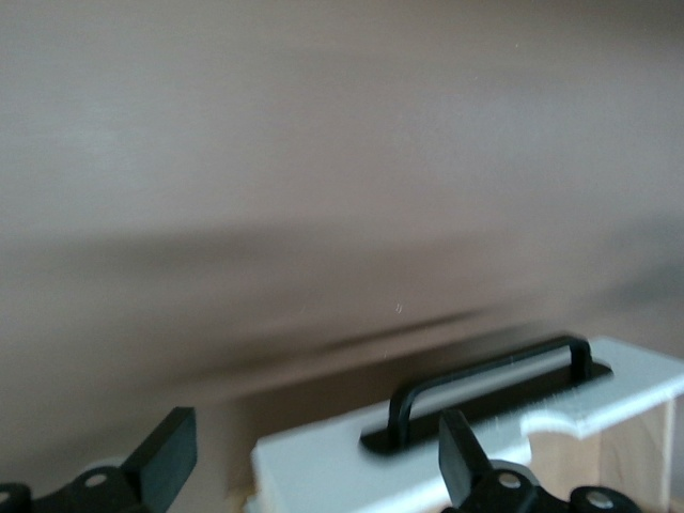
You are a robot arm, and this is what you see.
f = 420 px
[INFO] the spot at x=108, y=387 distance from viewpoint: 306 millimetres
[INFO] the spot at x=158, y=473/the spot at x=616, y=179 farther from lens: The spot at x=616, y=179
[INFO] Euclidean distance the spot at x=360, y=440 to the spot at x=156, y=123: 258 millimetres
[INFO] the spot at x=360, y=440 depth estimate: 261 millimetres
